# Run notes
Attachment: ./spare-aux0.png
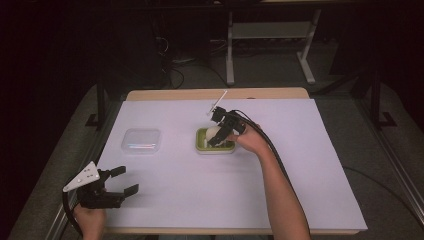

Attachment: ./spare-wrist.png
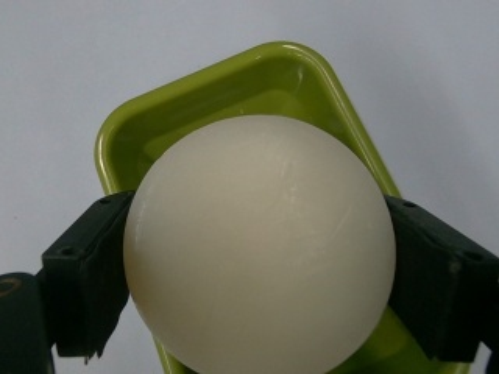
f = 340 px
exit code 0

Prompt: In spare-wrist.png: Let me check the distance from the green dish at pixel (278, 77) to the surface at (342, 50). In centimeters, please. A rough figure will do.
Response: 5 cm

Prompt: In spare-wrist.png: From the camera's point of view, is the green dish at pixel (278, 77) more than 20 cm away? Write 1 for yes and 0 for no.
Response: 0

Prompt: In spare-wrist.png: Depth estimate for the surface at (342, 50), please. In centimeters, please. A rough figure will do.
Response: 17 cm

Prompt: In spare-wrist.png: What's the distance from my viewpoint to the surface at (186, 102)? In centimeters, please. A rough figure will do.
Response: 13 cm

